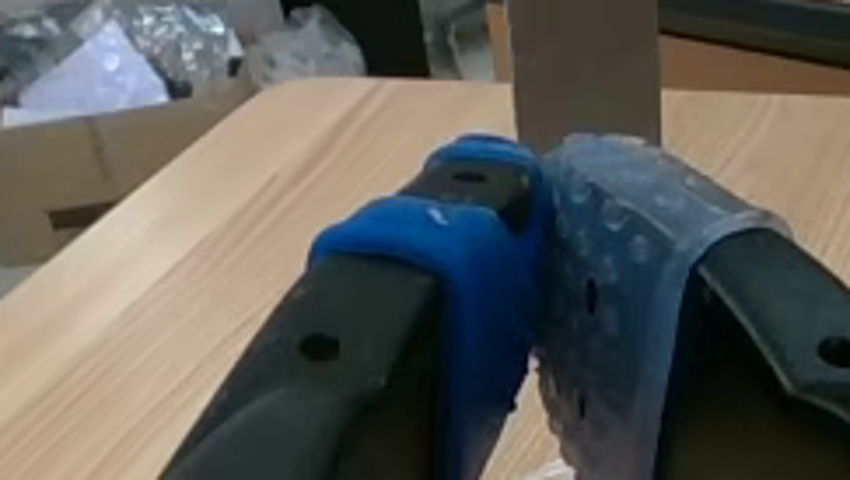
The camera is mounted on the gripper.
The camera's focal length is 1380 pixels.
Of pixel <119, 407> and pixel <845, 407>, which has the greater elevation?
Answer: It's pixel <845, 407>.
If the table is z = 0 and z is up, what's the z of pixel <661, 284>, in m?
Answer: Its height is 0.256 meters.
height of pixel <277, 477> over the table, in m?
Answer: Its height is 0.265 meters.
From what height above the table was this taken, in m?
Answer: It's 0.316 meters up.
